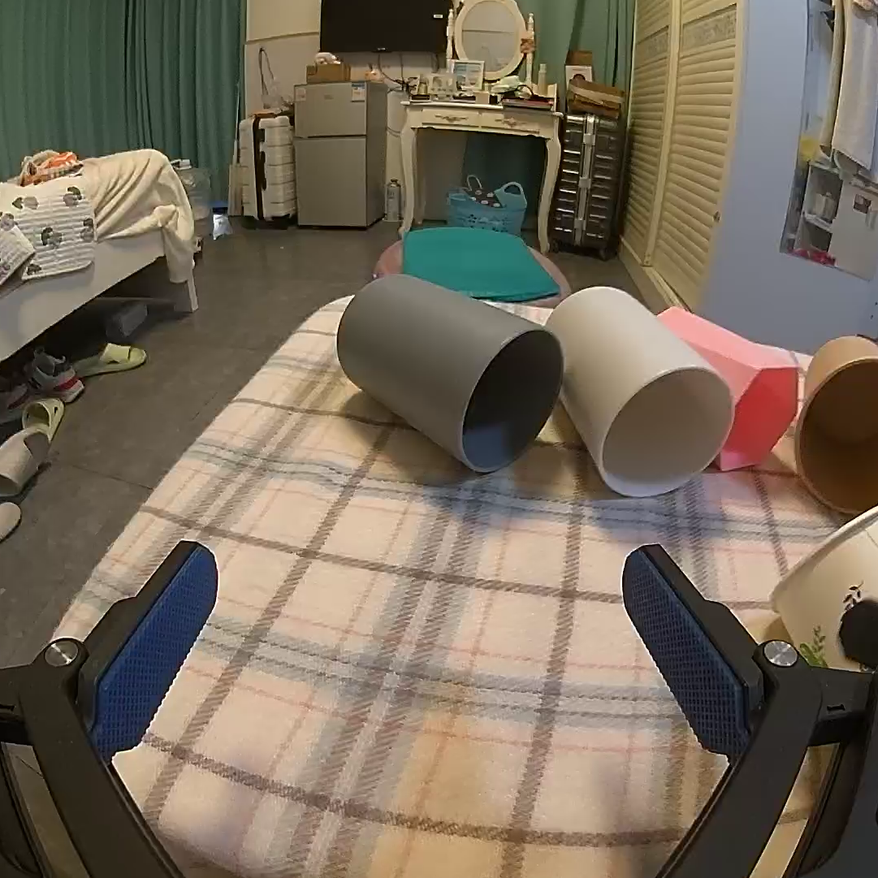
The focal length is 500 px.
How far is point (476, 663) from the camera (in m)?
0.149
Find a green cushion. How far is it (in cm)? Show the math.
Location: (487, 265)
Opposite edges: (403, 255), (545, 271)
Size in the image = √((545 - 403)² + (271 - 255)²) = 143 px
Physical size ≈ 18.7 cm
Distance = focal length × physical size / size in the image = 500 × 18.7 / 143 = 65.4 cm
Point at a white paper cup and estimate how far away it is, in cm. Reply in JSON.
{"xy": [650, 408], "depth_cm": 21.2}
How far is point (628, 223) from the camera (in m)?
2.169
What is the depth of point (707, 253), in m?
1.231
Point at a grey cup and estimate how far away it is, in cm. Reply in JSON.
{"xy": [474, 375], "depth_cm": 19.3}
